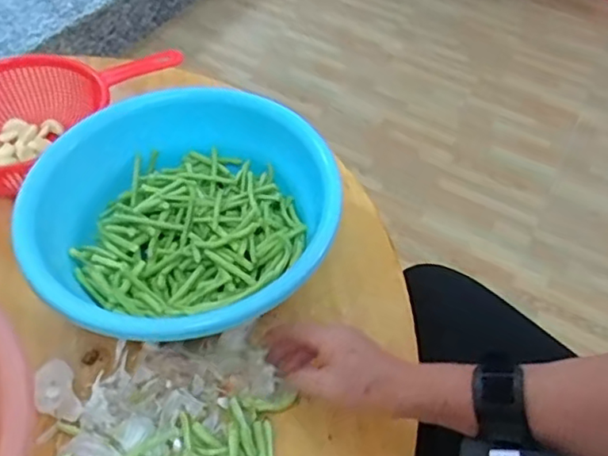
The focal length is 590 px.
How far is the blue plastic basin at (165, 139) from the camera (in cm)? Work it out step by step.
Edge pixels: (12, 211), (343, 211)
Actual size ≈ 32.8 cm
Apparent size = 343 - 12 = 331 px
Depth = focal length × actual size / apparent size = 590 × 32.8 / 331 = 58.5 cm
